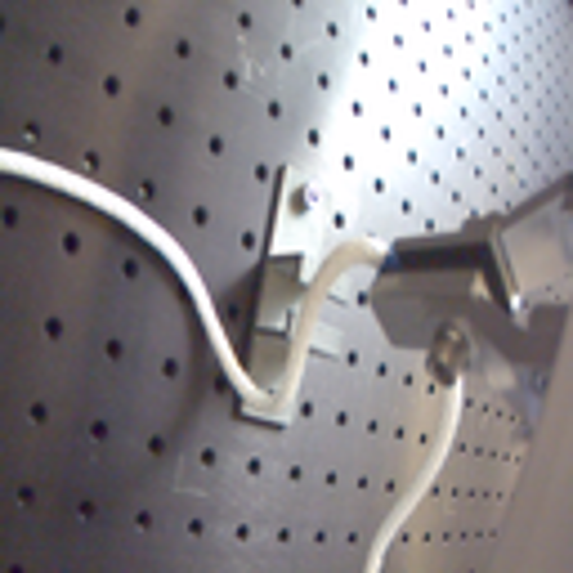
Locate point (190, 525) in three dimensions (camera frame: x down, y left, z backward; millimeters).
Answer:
(81, 46, -202)

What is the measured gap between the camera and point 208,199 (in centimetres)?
19.9

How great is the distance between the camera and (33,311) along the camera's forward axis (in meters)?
0.156

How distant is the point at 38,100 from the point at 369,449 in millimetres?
213

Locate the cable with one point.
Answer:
[212, 315]

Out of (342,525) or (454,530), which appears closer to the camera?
(342,525)

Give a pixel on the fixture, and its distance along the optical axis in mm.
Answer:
(288, 235), 221 mm

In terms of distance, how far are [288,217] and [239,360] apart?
5.5 centimetres

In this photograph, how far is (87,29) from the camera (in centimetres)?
16.5

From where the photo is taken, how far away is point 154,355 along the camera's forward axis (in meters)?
0.185

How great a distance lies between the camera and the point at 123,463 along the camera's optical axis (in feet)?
0.579

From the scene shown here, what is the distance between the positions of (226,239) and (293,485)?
0.321 ft

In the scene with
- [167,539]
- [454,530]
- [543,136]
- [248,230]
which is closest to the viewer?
[167,539]

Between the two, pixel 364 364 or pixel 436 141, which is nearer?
pixel 364 364

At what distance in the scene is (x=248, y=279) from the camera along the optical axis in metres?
0.212

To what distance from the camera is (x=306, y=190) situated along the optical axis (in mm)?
221

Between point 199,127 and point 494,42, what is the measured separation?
0.281m

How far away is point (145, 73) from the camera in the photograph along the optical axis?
18.0cm

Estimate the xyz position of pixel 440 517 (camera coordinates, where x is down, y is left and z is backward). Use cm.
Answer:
(12.1, -10.6, -30.7)
